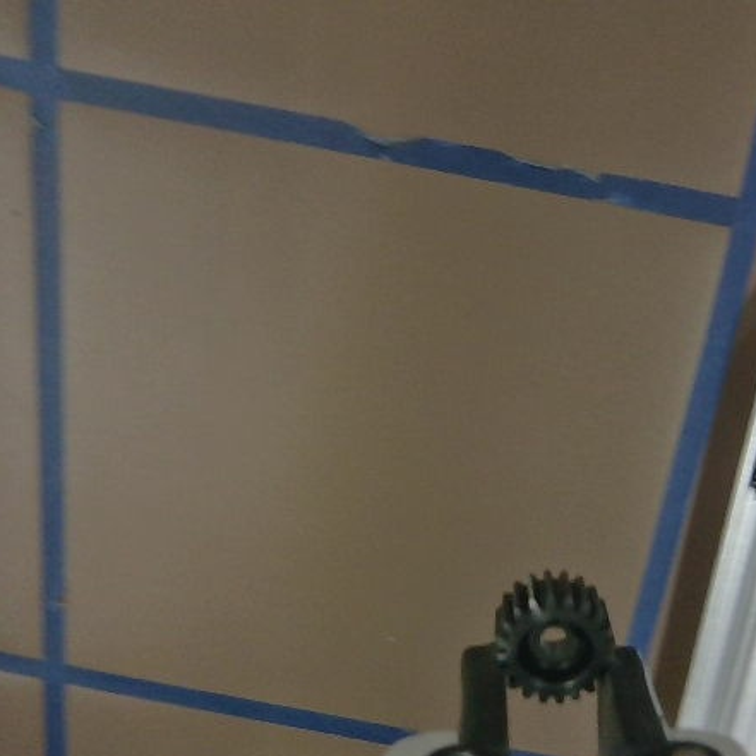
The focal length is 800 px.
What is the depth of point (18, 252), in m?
0.287
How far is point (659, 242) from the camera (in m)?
0.272
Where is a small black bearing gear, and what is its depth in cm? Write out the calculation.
Location: (554, 638)
Edge pixels: (555, 576), (555, 698)
Size in the image = 698 − 576 = 122 px
Actual size ≈ 2.3 cm
Depth = focal length × actual size / size in the image = 800 × 2.3 / 122 = 15.1 cm
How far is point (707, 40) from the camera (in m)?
0.251
